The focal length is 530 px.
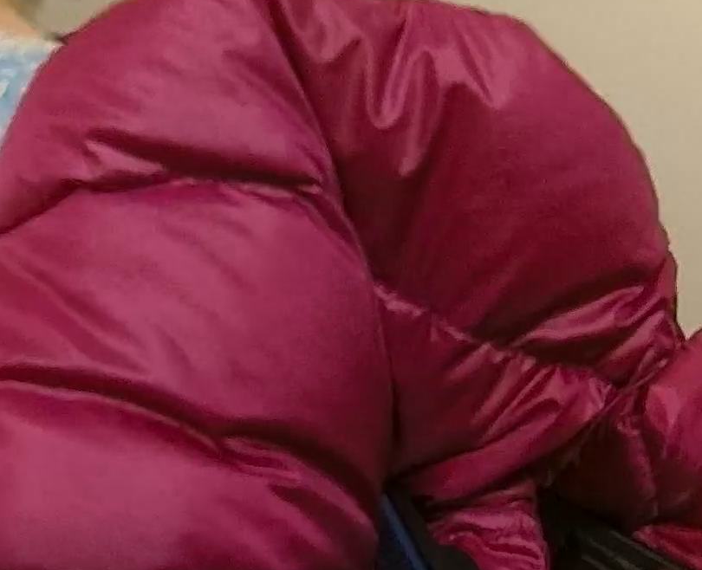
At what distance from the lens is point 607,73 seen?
899 millimetres

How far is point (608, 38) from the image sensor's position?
2.858ft

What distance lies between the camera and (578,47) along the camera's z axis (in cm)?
92.3

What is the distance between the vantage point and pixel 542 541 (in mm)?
140

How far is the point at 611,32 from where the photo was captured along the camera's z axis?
0.864 metres

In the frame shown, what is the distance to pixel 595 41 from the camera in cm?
89.2
